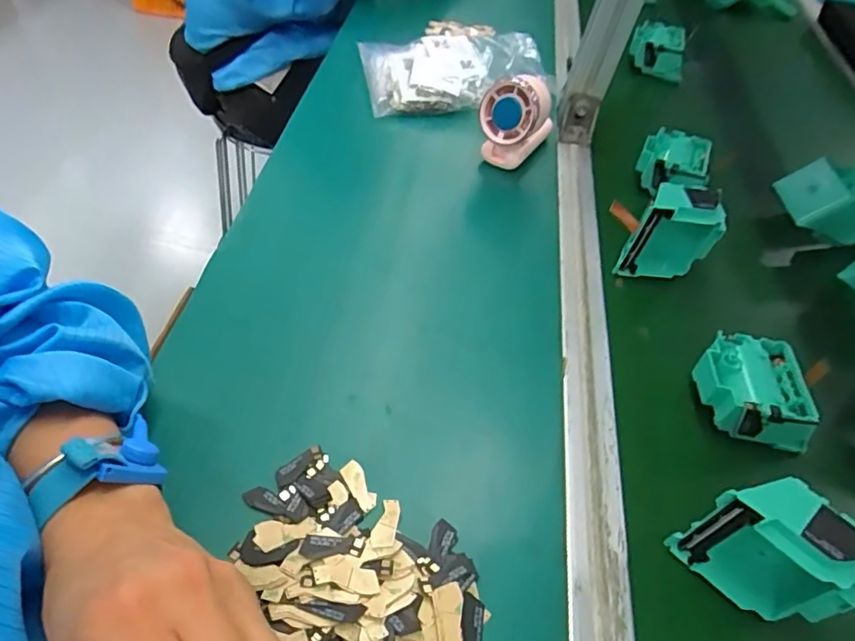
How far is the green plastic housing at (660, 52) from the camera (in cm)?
79.2
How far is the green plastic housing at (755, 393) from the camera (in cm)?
42.1
